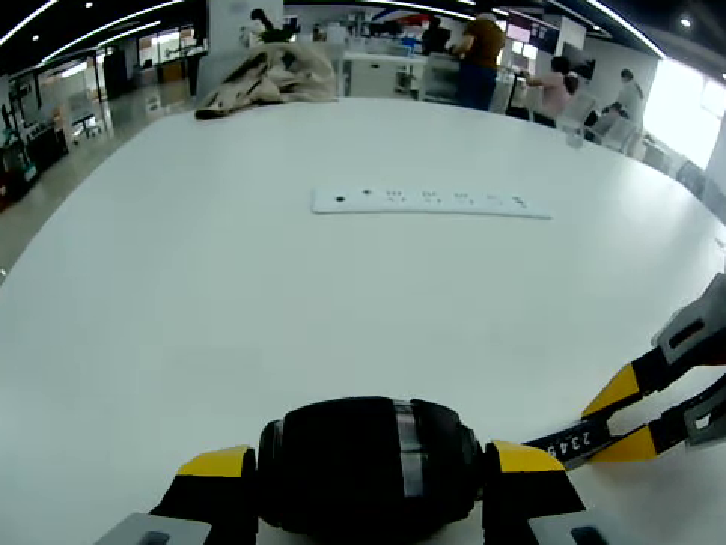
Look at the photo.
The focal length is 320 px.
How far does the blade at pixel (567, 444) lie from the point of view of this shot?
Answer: Approx. 140 mm.
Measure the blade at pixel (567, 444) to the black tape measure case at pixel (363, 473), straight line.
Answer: Approx. 148 mm.
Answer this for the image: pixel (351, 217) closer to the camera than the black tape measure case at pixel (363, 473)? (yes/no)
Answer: No.
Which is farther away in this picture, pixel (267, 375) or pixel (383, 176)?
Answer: Pixel (383, 176).
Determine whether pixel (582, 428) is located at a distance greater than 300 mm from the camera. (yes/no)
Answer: No.
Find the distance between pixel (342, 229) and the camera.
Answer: Approx. 300 mm.
